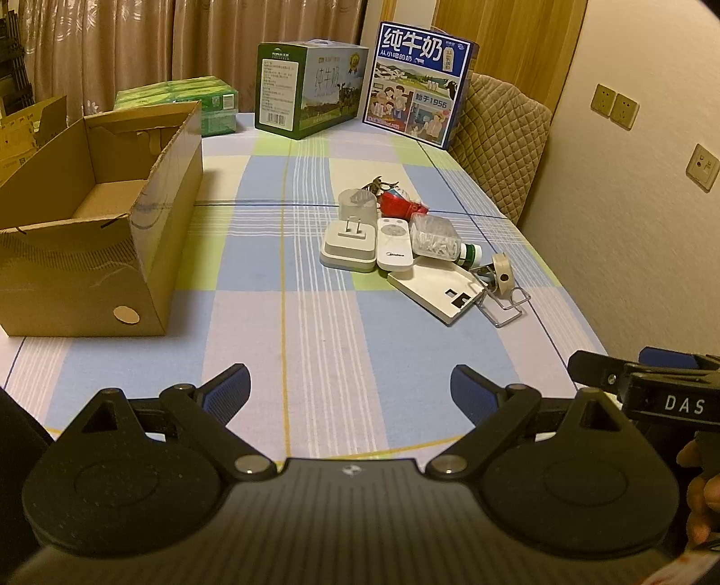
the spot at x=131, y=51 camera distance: 41.2 in
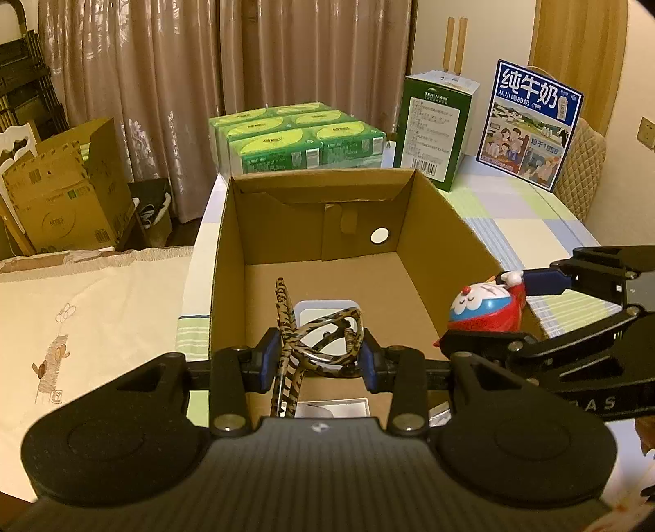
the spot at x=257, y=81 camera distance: 47.7 in
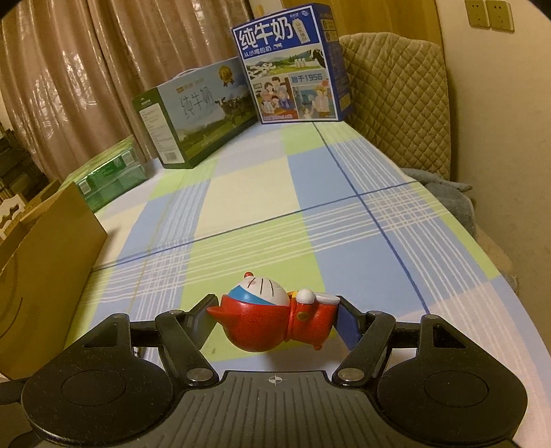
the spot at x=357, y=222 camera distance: 11.0 in
